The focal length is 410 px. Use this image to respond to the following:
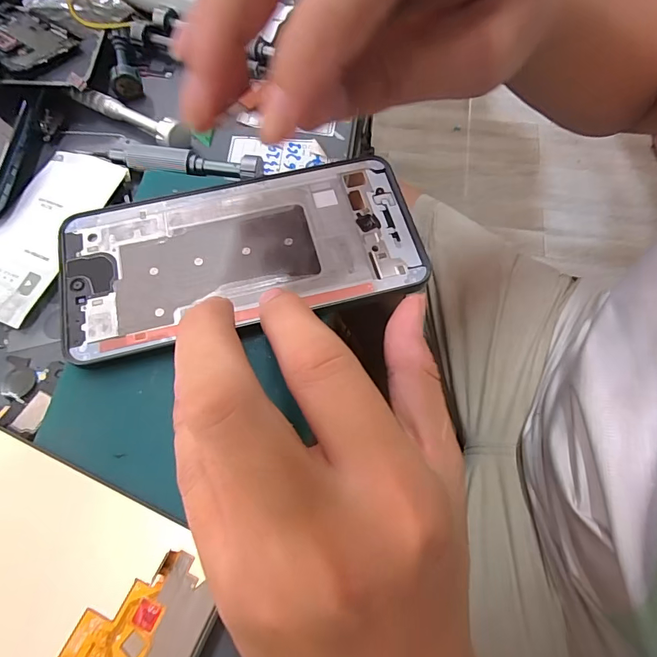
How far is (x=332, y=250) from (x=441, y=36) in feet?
0.29

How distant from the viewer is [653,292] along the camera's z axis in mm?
274

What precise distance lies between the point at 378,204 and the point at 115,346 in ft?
0.45

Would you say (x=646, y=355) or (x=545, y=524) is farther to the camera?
(x=545, y=524)

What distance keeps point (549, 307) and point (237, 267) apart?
0.37 m

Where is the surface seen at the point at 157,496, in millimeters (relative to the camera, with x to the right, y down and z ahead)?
(-64, 63, 155)

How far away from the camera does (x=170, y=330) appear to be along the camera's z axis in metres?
0.18

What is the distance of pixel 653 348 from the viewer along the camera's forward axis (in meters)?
0.28

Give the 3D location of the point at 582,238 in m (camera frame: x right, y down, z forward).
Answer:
(0.653, -0.232, 1.063)

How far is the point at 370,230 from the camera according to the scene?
19.7 cm

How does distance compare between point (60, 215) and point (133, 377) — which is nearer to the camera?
point (133, 377)

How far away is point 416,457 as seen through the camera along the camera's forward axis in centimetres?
12.2

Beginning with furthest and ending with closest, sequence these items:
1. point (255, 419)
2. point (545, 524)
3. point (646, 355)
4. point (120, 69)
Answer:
1. point (545, 524)
2. point (646, 355)
3. point (120, 69)
4. point (255, 419)

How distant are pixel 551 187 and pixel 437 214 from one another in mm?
835

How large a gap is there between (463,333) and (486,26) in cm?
33.6

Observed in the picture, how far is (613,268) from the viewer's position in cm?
102.4

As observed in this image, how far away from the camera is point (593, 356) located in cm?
30.5

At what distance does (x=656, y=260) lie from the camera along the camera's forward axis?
271mm

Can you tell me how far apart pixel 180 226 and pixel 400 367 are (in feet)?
0.40

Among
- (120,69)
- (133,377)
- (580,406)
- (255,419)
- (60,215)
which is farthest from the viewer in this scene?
(580,406)

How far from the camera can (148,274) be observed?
7.34 inches

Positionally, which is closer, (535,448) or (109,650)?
(109,650)

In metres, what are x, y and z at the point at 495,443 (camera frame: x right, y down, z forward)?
(0.163, 0.113, 0.404)
